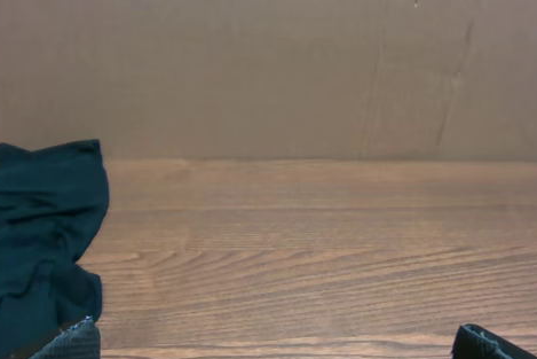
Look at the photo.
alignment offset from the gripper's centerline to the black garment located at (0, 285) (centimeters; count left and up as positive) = (+22.5, -11.7)
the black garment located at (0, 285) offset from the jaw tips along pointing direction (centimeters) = 16.9
